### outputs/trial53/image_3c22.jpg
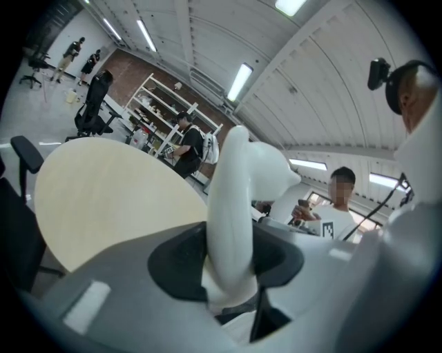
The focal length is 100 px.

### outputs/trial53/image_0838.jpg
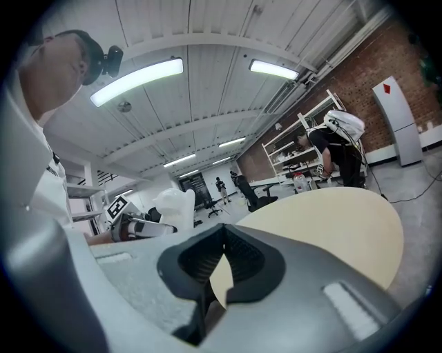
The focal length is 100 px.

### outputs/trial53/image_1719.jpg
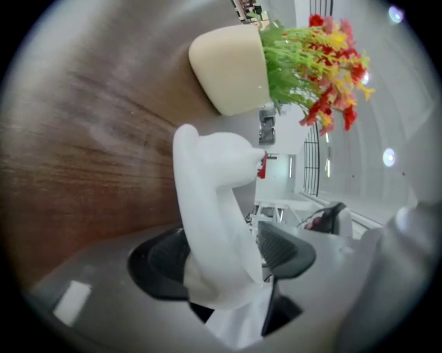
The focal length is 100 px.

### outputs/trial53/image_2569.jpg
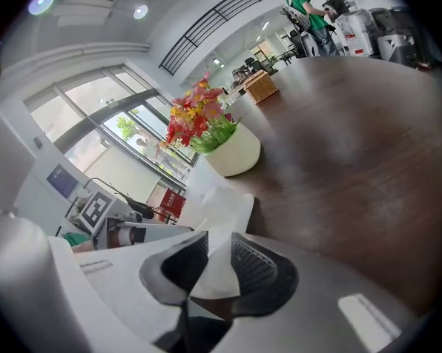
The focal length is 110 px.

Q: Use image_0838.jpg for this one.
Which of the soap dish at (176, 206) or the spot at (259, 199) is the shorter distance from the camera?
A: soap dish at (176, 206)
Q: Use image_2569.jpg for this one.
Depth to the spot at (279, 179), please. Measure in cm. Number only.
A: 15
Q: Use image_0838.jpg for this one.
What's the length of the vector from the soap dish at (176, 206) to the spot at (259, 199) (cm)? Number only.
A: 182
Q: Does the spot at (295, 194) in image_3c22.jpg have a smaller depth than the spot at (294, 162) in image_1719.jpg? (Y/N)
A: Y
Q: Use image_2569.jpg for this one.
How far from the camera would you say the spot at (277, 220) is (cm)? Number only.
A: 12
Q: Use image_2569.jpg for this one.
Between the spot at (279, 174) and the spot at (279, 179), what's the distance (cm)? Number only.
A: 1
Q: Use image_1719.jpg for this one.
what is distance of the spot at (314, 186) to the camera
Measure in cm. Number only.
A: 463
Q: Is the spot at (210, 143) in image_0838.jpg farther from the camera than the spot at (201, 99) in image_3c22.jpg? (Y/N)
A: Y
